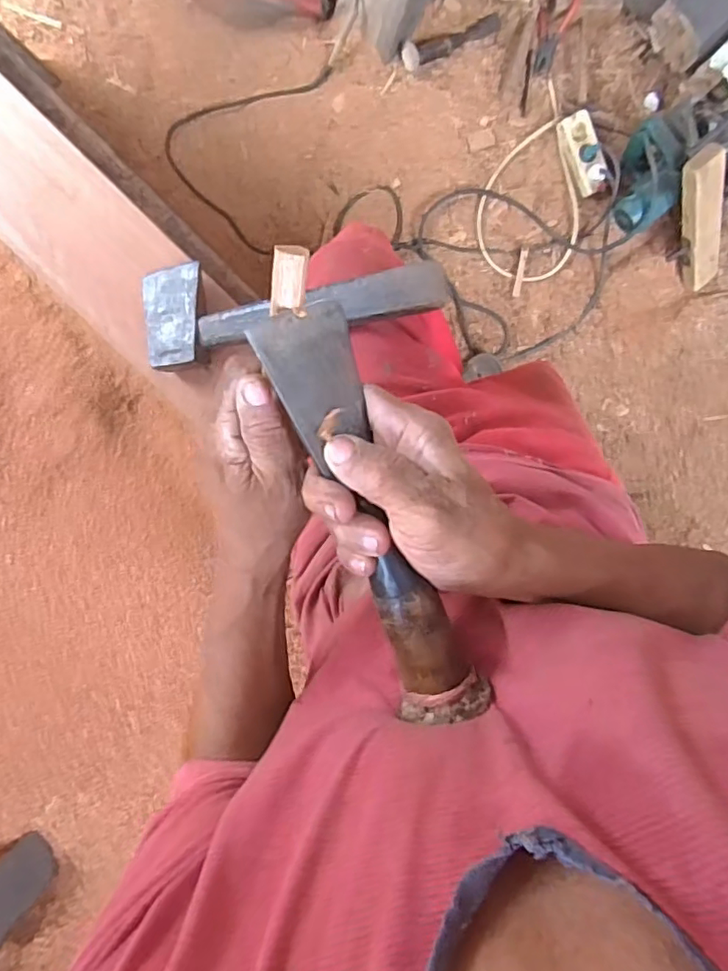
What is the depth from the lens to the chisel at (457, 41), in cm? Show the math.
Edge pixels: (401, 62), (500, 17)
Actual size across the line of sight ≈ 22.4 cm
Size in the image = √((500 - 401)² + (62 - 17)²) = 109 px
Focal length ≈ 580 px
Depth = focal length × actual size / size in the image = 580 × 22.4 / 109 = 119.2 cm
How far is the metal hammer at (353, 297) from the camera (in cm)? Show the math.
Edge pixels: (145, 329), (435, 262)
Actual size across the line of sight ≈ 29.4 cm
Size in the image = √((435 - 145)² + (329 - 262)²) = 298 px
Depth = focal length × actual size / size in the image = 580 × 29.4 / 298 = 57.2 cm
